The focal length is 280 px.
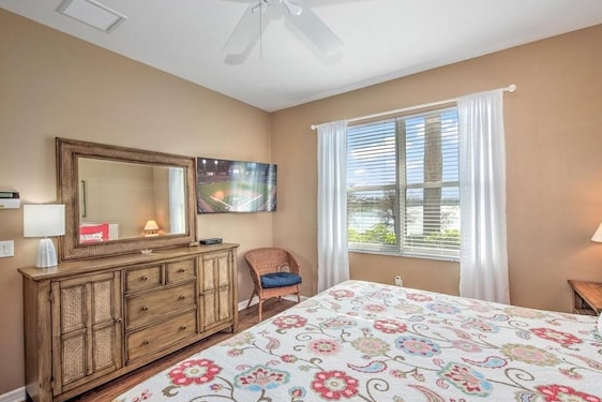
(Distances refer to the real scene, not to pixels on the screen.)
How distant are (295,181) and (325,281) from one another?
1429mm

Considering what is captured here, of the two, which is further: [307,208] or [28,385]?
[307,208]

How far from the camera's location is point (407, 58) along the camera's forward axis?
2.83 meters

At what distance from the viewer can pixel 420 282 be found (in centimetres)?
306

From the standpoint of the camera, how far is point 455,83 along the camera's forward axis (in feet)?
9.50

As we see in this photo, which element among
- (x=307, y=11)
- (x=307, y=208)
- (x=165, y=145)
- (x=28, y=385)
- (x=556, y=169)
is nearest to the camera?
(x=307, y=11)

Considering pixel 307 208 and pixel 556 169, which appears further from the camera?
pixel 307 208

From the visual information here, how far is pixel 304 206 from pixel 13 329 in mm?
2983

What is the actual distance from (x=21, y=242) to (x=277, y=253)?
256 centimetres

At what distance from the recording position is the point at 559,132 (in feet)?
7.98

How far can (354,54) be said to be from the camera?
2.74m

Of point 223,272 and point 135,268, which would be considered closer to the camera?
point 135,268

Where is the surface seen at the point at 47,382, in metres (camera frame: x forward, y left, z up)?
(1.78, 1.63, -1.17)

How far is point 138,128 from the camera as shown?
2767 mm

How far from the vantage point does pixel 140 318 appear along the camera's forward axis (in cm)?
227

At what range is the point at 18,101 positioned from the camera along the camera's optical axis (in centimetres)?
208

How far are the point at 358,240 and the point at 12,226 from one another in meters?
3.19

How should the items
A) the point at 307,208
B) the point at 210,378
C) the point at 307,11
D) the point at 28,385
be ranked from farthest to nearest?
the point at 307,208, the point at 28,385, the point at 307,11, the point at 210,378

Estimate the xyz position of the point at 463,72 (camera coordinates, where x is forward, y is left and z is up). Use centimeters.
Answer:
(286, -163, 128)

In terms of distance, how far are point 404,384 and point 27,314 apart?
2516mm

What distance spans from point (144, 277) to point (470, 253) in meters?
2.97

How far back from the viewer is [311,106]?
389 centimetres

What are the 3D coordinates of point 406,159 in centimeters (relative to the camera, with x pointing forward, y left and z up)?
(321, -120, 47)
